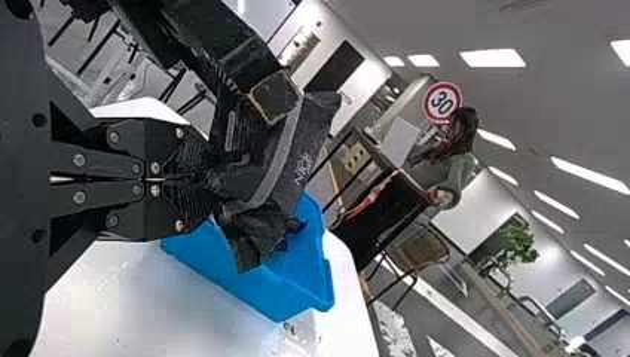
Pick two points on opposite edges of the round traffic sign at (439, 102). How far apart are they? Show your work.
Actual span ≈ 43.9 cm
Endpoints: (428, 118), (453, 85)
Span in pixels = √((453 - 428)² + (118 - 85)²) = 41 px
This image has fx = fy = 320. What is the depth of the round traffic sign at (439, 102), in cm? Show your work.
Depth = focal length · actual span / span in pixels = 320 · 43.9 / 41 = 342.6 cm
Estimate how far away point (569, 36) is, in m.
2.807
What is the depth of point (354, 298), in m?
0.634
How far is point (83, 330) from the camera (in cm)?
25.3
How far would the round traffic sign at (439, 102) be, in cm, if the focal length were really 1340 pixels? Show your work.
Depth = focal length · actual span / span in pixels = 1340 · 43.9 / 41 = 1434.8 cm
